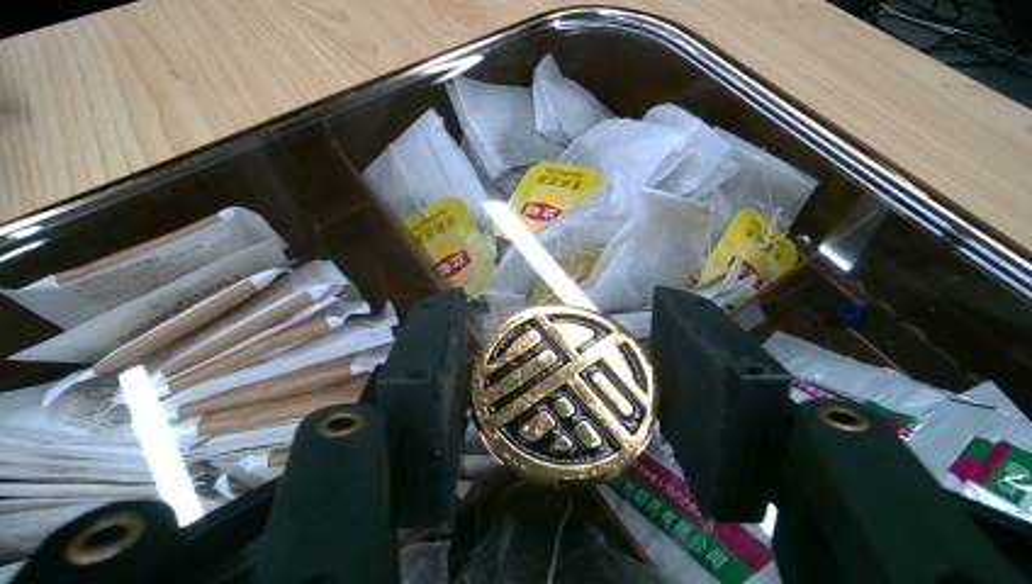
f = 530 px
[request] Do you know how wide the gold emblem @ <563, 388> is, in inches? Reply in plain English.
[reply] In reality, the gold emblem @ <563, 388> is 1.2 in wide.
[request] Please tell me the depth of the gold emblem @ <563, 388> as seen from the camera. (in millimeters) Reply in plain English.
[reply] Measured from the camera, the gold emblem @ <563, 388> is 86 mm away.
